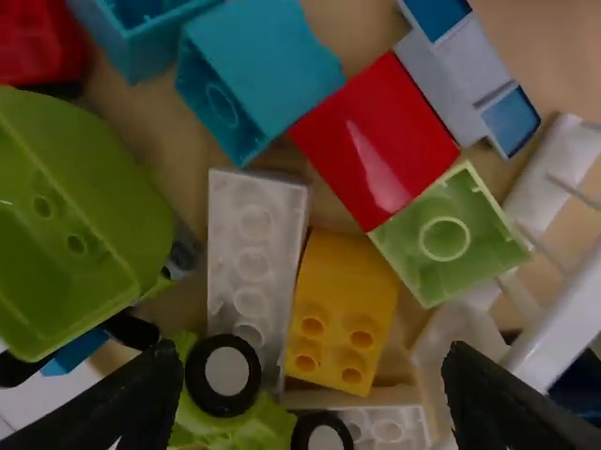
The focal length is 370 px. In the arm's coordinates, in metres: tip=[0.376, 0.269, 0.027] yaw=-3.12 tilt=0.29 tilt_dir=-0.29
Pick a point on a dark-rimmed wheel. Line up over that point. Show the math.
Dark-rimmed wheel: pixel (222, 375)
Spot straight below the gripper: (332, 307)
Error right in the image ~ -0.037 m
Error up in the image ~ -0.027 m
Image right, in the arm's axes = (cos(yaw), sin(yaw)) = (cos(-3.12), sin(-3.12)) = (-1.000, -0.022)
Image up, in the arm's axes = (-sin(yaw), cos(yaw)) = (0.022, -1.000)
Move = error right * image right + error up * image up = -0.037 * (-1.000, -0.022) + (-0.027) * (0.022, -1.000) = (0.036, 0.028) m
Target = tip + move = (0.376, 0.269) + (0.036, 0.028) = (0.412, 0.297) m
Length of the move = sqrt(0.036**2 + 0.028**2) = 0.046 m
Already lined up (within 0.02 m)? 0.046 >= 0.02, so no
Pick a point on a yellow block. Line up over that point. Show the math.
Yellow block: pixel (344, 309)
Spot straight below the gripper: (332, 307)
Error right in the image ~ 0.004 m
Error up in the image ~ 0.000 m
Image right, in the arm's axes = (cos(yaw), sin(yaw)) = (cos(-3.12), sin(-3.12)) = (-1.000, -0.022)
Image up, in the arm's axes = (-sin(yaw), cos(yaw)) = (0.022, -1.000)
Move = error right * image right + error up * image up = 0.004 * (-1.000, -0.022) + 0.000 * (0.022, -1.000) = (-0.004, 0.000) m
Target = tip + move = (0.376, 0.269) + (-0.004, 0.000) = (0.372, 0.269) m
Length of the move = sqrt((-0.004)**2 + 0.000**2) = 0.004 m
Already lined up (within 0.02 m)? 0.004 < 0.02, so yes
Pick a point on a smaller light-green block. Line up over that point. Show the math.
Smaller light-green block: pixel (451, 233)
Spot straight below the gripper: (332, 307)
Error right in the image ~ 0.033 m
Error up in the image ~ 0.029 m
Image right, in the arm's axes = (cos(yaw), sin(yaw)) = (cos(-3.12), sin(-3.12)) = (-1.000, -0.022)
Image up, in the arm's axes = (-sin(yaw), cos(yaw)) = (0.022, -1.000)
Move = error right * image right + error up * image up = 0.033 * (-1.000, -0.022) + 0.029 * (0.022, -1.000) = (-0.032, -0.030) m
Target = tip + move = (0.376, 0.269) + (-0.032, -0.030) = (0.344, 0.239) m
Length of the move = sqrt((-0.032)**2 + (-0.030)**2) = 0.044 m
Already lined up (within 0.02 m)? 0.044 >= 0.02, so no
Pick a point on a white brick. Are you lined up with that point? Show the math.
White brick: pixel (254, 253)
Spot straight below the gripper: (332, 307)
Error right in the image ~ -0.029 m
Error up in the image ~ 0.014 m
Image right, in the arm's axes = (cos(yaw), sin(yaw)) = (cos(-3.12), sin(-3.12)) = (-1.000, -0.022)
Image up, in the arm's axes = (-sin(yaw), cos(yaw)) = (0.022, -1.000)
Move = error right * image right + error up * image up = -0.029 * (-1.000, -0.022) + 0.014 * (0.022, -1.000) = (0.029, -0.013) m
Target = tip + move = (0.376, 0.269) + (0.029, -0.013) = (0.405, 0.256) m
Length of the move = sqrt(0.029**2 + (-0.013)**2) = 0.032 m
Lined up (within 0.02 m)? 0.032 >= 0.02, so no
